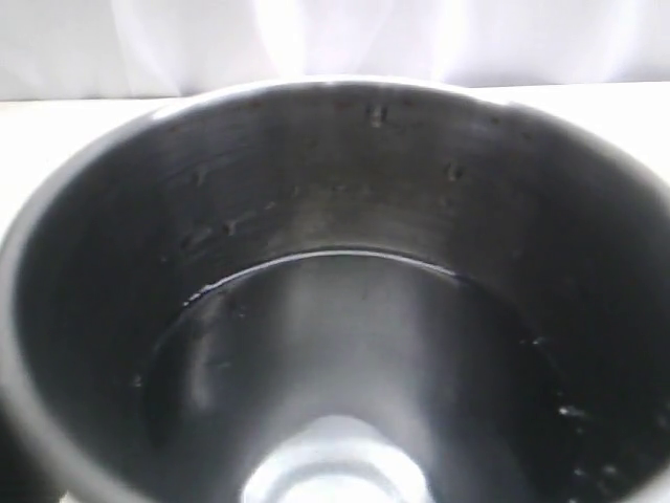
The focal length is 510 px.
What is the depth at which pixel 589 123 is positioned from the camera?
0.418 meters

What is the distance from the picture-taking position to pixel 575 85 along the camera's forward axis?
1.567ft

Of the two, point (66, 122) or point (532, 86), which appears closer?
point (66, 122)

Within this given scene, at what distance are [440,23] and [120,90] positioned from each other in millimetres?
270

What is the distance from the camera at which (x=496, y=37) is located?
1.458ft

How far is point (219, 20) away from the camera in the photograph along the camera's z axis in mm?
402

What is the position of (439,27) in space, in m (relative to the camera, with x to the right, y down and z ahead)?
(0.089, -0.167, 0.433)

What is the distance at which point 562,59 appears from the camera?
0.462 m

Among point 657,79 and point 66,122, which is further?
point 657,79

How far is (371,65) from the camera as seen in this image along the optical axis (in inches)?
17.71

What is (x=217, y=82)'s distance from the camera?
1.424 feet

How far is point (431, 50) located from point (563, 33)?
0.375 feet

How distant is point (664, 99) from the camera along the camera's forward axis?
458mm

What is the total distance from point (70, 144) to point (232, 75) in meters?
0.138

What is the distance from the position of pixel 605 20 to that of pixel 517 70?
7.9cm

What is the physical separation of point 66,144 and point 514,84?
378mm

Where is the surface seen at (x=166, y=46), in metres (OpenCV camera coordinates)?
(-0.131, -0.143, 0.409)

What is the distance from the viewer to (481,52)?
1.482 ft

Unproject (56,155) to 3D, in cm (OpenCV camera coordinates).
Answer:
(-19.1, -5.0, 35.9)

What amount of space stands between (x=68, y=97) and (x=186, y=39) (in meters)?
0.113

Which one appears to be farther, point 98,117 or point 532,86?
point 532,86
